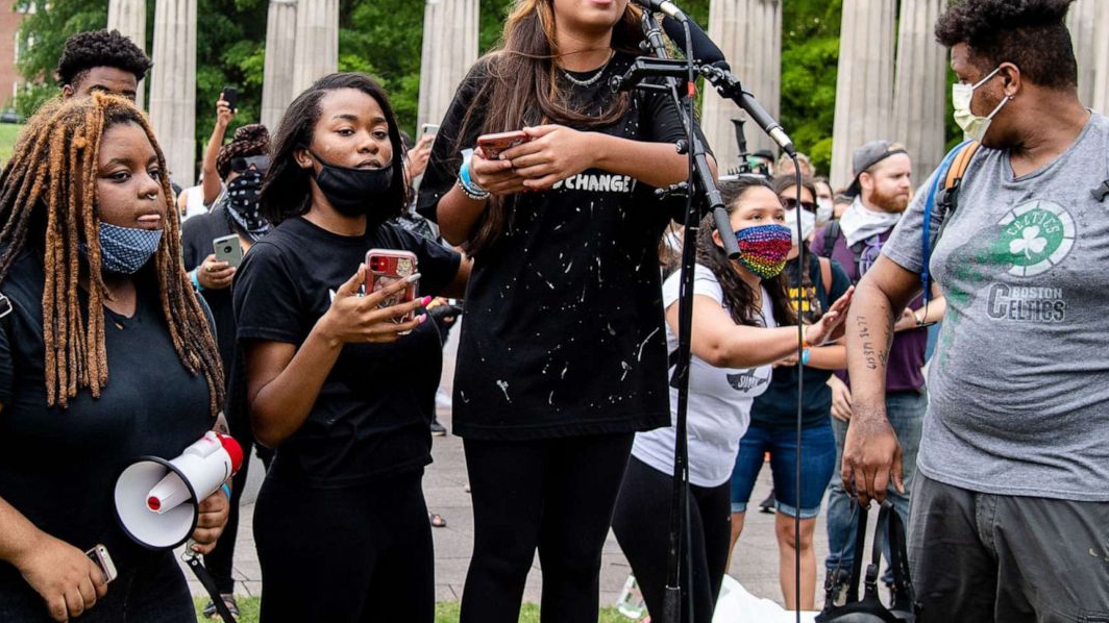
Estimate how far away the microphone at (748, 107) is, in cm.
351.8
